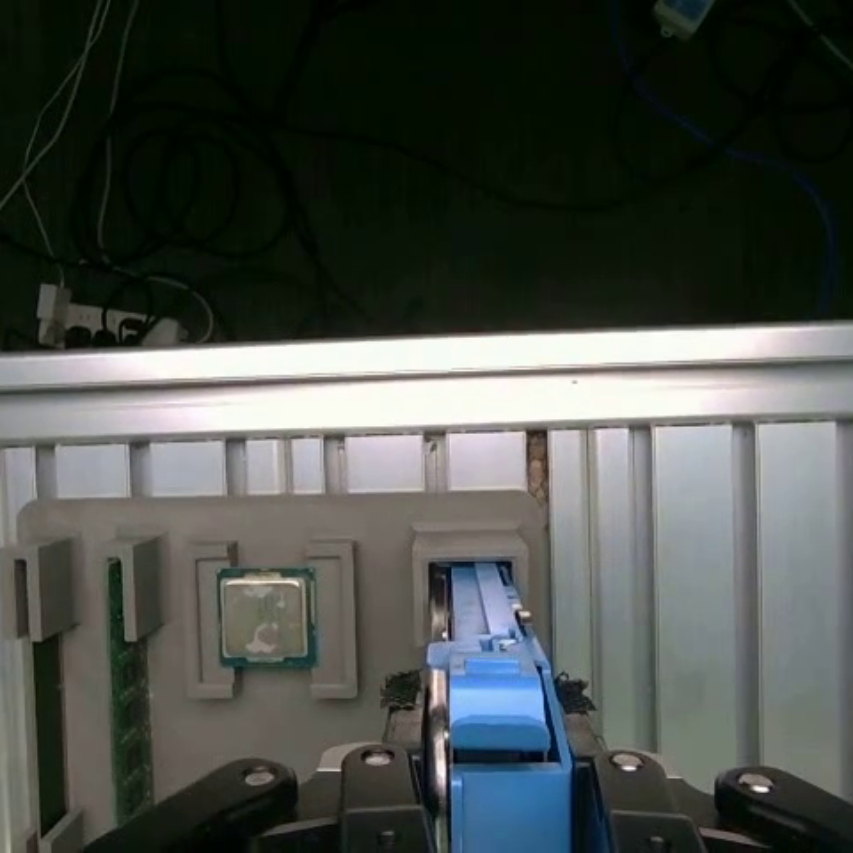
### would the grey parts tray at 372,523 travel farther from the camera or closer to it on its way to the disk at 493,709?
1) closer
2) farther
1

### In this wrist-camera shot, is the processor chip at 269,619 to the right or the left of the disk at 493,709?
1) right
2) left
2

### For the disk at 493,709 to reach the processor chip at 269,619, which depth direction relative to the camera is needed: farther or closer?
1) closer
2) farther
2

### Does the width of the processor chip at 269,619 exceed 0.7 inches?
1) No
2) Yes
2

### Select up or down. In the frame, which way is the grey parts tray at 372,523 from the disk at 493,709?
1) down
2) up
2

